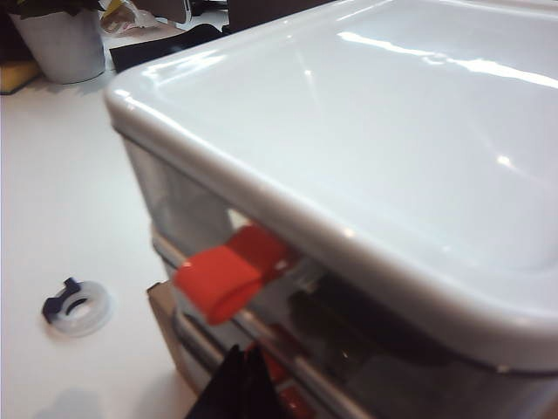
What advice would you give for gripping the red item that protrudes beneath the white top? Grip its protruding end gently, avoiding the white rim.
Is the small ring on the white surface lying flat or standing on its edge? Lying flat
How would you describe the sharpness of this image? The image is somewhat soft and blurry, particularly in the foreground.
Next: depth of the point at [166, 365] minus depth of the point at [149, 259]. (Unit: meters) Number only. -0.092
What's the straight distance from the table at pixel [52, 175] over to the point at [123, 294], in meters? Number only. 0.266
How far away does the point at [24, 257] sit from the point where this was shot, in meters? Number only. 0.418
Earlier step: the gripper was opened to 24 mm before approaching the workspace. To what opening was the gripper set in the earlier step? 24 mm
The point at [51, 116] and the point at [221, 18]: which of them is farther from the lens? point at [221, 18]
